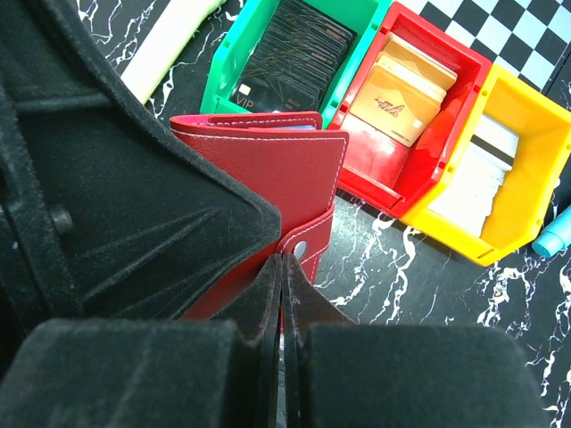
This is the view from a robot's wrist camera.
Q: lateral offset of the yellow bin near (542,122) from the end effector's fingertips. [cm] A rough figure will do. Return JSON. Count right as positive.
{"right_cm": 29}
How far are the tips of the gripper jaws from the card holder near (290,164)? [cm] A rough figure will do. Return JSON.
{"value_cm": 4}
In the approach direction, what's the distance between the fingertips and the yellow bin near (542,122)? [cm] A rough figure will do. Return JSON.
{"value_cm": 25}
